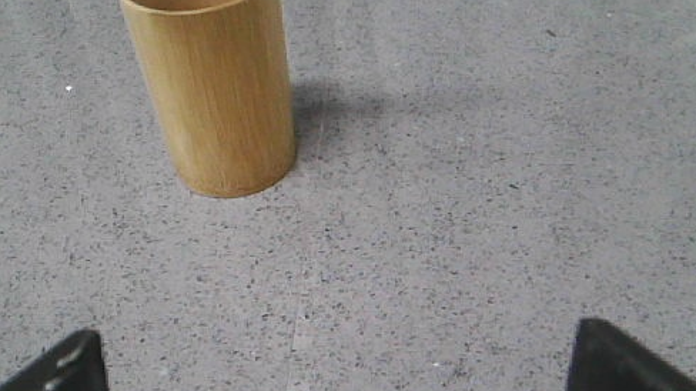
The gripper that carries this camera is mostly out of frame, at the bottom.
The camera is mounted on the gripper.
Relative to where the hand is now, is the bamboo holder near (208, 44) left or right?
Left
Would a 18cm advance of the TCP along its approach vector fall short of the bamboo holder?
Yes
